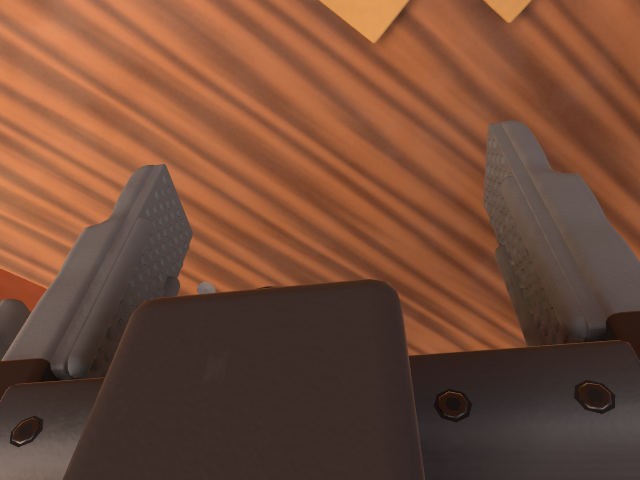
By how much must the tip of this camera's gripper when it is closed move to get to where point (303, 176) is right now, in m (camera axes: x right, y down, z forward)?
(-0.013, -0.024, 0.174)

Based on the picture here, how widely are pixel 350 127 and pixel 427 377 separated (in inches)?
10.00

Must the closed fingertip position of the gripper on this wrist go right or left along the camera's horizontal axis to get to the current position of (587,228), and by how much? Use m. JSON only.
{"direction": "right", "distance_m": 0.052}

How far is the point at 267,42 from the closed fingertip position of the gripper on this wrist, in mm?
154

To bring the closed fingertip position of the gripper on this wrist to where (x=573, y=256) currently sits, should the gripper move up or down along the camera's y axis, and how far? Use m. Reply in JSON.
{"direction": "down", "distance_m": 0.021}

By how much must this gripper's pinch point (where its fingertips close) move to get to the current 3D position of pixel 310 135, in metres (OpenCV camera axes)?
(-0.008, -0.047, 0.155)

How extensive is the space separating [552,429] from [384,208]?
0.944ft

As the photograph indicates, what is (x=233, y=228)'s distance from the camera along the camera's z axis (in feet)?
1.177

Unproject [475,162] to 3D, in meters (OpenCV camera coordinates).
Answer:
(0.099, -0.049, 0.323)

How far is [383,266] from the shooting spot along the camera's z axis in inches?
14.92

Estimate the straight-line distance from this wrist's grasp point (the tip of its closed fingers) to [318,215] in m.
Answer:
0.193

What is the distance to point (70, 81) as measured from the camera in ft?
0.963

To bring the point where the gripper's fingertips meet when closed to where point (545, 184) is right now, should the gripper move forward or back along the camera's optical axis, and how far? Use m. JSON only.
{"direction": "back", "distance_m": 0.042}

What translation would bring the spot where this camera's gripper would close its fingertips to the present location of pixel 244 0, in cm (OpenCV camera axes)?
(-4.2, -10.8, 10.8)

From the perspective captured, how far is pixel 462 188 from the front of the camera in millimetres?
335

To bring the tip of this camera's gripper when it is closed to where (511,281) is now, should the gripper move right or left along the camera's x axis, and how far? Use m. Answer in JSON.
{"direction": "right", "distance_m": 0.045}

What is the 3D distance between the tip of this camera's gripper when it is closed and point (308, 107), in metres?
0.157

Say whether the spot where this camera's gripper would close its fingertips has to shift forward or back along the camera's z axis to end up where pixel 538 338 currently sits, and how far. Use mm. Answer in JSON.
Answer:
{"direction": "back", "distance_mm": 46}

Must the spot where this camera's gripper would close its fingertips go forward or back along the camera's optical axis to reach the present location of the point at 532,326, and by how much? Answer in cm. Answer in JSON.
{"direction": "back", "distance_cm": 4.3}

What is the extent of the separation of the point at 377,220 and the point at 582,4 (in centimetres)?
17.1
